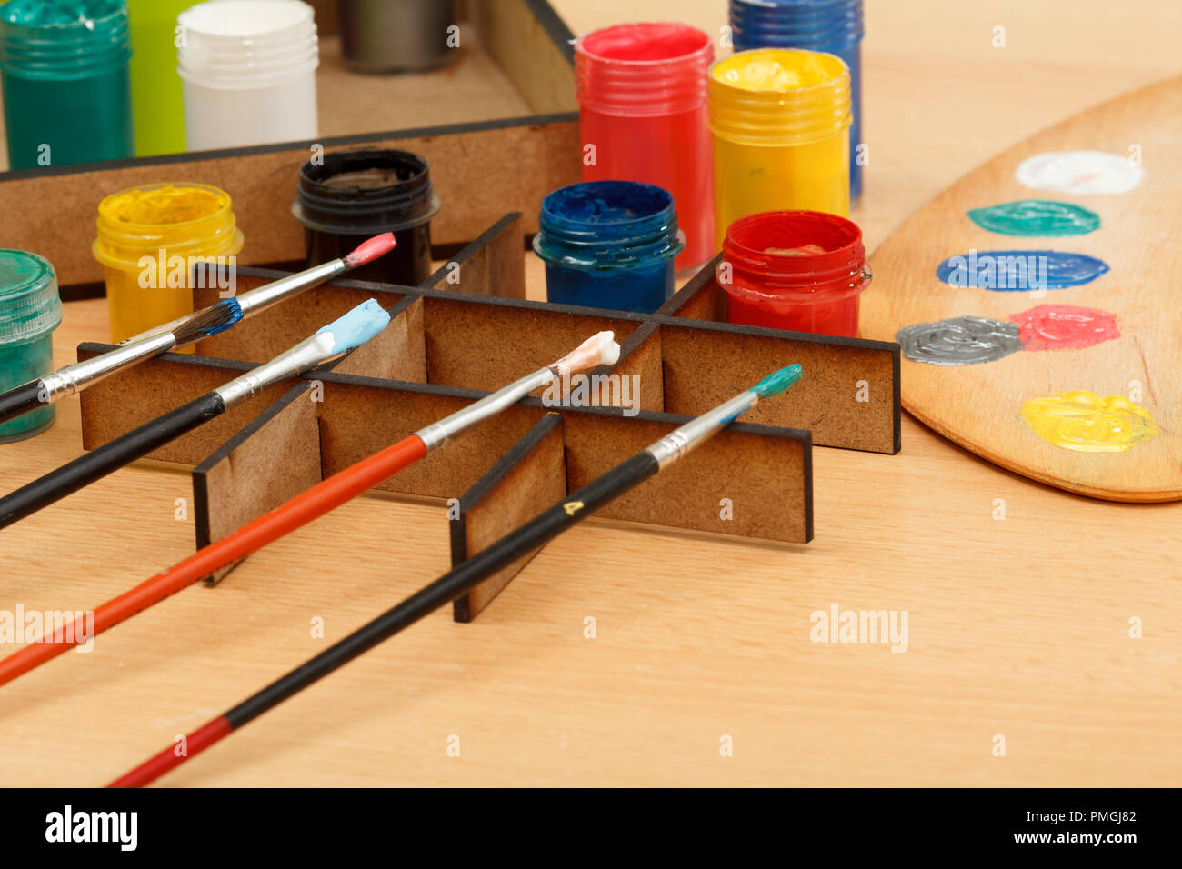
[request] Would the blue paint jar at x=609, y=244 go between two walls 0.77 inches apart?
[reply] No.
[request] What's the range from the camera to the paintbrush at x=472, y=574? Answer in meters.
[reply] 0.519
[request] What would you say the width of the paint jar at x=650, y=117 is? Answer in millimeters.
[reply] 34
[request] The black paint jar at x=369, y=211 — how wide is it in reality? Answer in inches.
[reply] 1.5
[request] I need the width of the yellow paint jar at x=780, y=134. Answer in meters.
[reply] 0.036
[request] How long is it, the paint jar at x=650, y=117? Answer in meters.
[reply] 0.068
